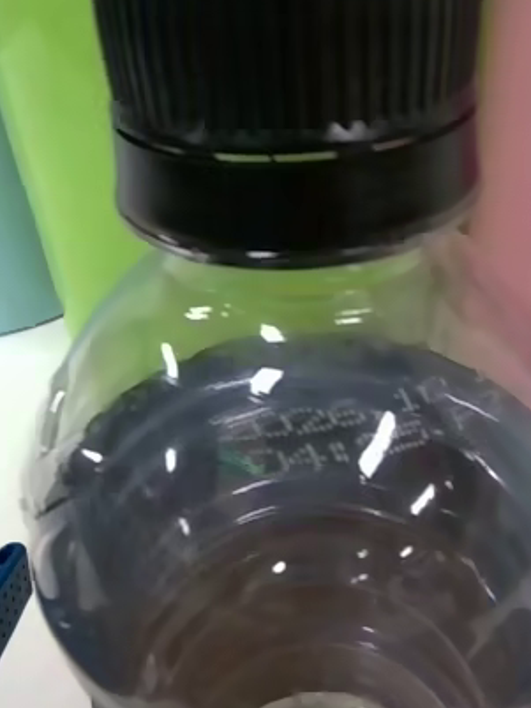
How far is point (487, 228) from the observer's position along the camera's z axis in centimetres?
18.3

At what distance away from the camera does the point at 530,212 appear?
0.164 metres

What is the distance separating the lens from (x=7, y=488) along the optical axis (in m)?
0.256

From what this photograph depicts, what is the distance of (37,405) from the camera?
292 mm

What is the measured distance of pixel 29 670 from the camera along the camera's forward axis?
0.198m

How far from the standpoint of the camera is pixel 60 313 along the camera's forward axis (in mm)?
341

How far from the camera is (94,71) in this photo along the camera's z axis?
0.171 m

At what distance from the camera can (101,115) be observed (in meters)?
0.178
